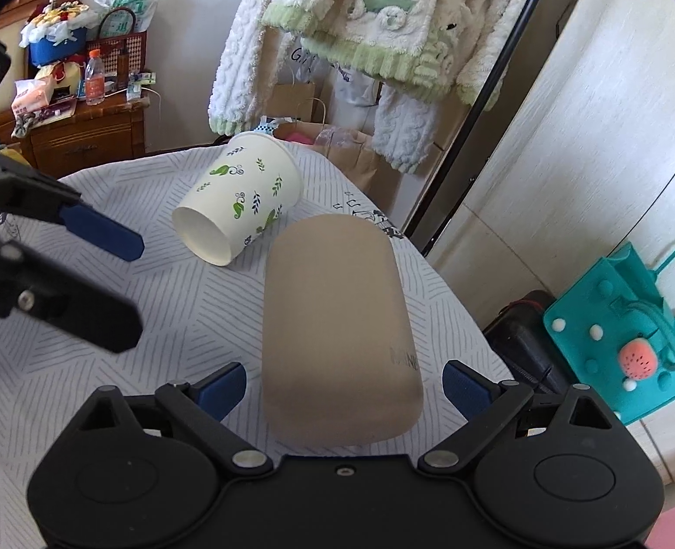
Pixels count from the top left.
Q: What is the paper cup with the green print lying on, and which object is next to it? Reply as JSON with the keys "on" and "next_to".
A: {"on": "white cloth with grey line pattern", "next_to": "tan rounded object"}
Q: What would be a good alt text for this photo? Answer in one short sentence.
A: A robot gripper reaches over a patterned cloth with a tipped paper cup and a tan rounded object on it, with fluffy clothes hanging behind.
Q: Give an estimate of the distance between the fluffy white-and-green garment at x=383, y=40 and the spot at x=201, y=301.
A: 504 mm
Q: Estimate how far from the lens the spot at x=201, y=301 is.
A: 195 mm
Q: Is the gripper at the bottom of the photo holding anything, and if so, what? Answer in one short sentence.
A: The gripper isn't clearly holding anything, though a tan rounded object sits between its open fingers.
